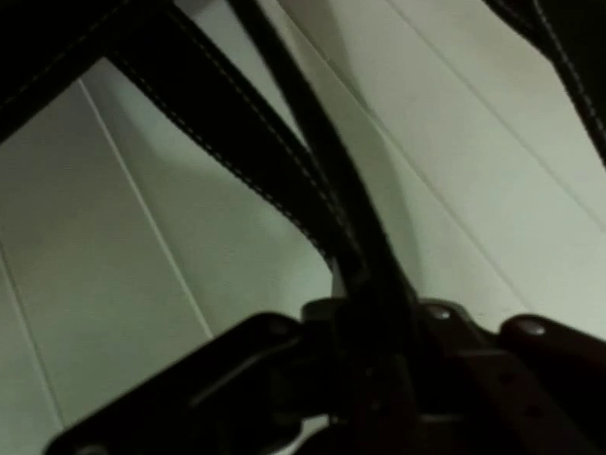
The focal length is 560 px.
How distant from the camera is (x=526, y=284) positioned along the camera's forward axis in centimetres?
33.5

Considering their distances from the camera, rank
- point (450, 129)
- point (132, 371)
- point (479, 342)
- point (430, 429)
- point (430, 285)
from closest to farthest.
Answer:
point (430, 429) < point (479, 342) < point (132, 371) < point (430, 285) < point (450, 129)

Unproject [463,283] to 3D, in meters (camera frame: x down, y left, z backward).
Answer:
(0.032, -0.090, -0.329)

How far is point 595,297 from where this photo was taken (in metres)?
0.337

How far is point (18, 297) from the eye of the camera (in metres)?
0.278

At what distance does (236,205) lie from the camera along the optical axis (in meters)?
0.326

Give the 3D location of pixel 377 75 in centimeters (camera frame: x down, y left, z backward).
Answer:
(-10.8, -5.2, -40.5)

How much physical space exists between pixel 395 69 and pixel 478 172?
0.098 metres

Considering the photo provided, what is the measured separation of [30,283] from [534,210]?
299 mm

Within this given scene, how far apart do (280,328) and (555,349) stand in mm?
55

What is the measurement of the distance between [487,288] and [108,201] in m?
0.220

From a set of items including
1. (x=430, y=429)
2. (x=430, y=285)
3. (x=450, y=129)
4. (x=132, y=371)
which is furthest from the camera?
(x=450, y=129)

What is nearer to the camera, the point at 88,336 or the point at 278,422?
the point at 278,422

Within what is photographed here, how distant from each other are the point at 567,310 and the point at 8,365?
297 mm

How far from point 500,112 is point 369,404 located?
35.8 centimetres

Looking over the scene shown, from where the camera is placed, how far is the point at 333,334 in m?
0.123

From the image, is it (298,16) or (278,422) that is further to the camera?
(298,16)

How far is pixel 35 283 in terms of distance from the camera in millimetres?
283

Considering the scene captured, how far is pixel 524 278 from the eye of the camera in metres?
0.338

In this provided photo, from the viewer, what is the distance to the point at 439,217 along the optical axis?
0.350 meters

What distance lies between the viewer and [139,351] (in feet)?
0.906

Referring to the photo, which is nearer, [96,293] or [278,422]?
[278,422]

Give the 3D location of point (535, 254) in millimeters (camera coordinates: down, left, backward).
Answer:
(16, -137, -348)
